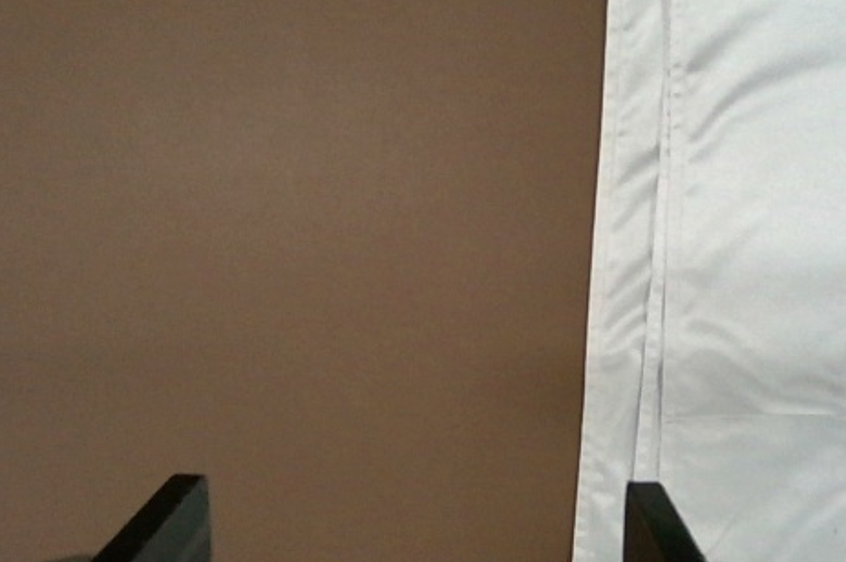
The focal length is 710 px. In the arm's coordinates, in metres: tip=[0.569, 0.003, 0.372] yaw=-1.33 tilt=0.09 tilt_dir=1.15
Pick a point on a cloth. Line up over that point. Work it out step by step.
Cloth: pixel (815, 312)
Where the gripper would land: (484, 311)
Offset right in the image ≈ 0.245 m
Offset up in the image ≈ -0.003 m
Image right, in the arm's axes = (cos(yaw), sin(yaw)) = (cos(-1.33), sin(-1.33)) = (0.238, -0.971)
Image up, in the arm's axes = (-sin(yaw), cos(yaw)) = (0.971, 0.238)
Move = offset right × image right + offset up × image up = 0.245 × (0.238, -0.971) + (-0.003) × (0.971, 0.238) = (0.055, -0.239) m
Target = tip + move = (0.569, 0.003) + (0.055, -0.239) = (0.624, -0.236) m
Length of the move = √(0.055² + (-0.239)²) = 0.245 m
Lined up before the move (within 0.02 m)? 0.245 ≥ 0.02, so no
